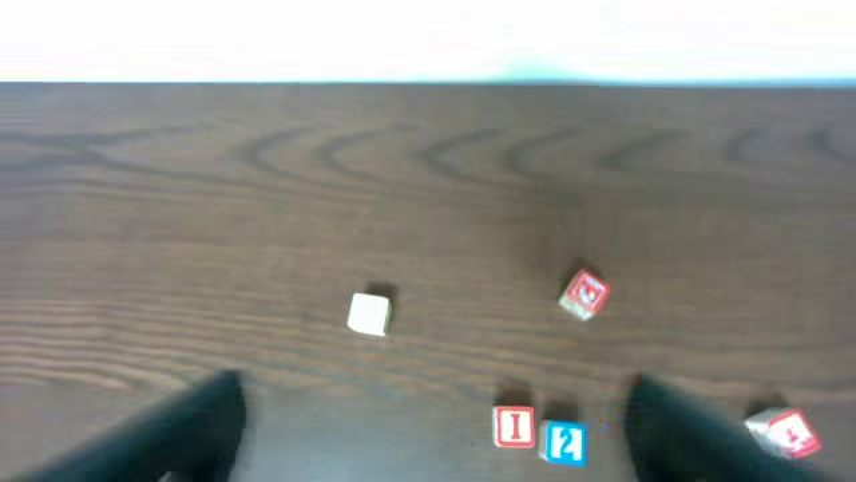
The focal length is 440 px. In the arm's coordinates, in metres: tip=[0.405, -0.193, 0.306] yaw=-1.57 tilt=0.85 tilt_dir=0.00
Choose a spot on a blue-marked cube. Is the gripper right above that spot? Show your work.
Blue-marked cube: pixel (563, 447)
Spot straight below the gripper: (429, 416)
Error right in the picture ≈ 0.108 m
Error up in the picture ≈ -0.023 m
Picture right, in the arm's axes = (cos(yaw), sin(yaw)) = (cos(-1.57), sin(-1.57)) = (0.001, -1.000)
Picture up, in the arm's axes = (-sin(yaw), cos(yaw)) = (1.000, 0.001)
Move = error right × picture right + error up × picture up = 0.108 × (0.001, -1.000) + (-0.023) × (1.000, 0.001) = (-0.023, -0.108) m
Goal = tip + move = (0.405, -0.193) + (-0.023, -0.108) = (0.382, -0.301) m
Length of the move = √((-0.023)² + (-0.108)²) = 0.110 m
Lined up (within 0.02 m)? 0.110 ≥ 0.02, so no
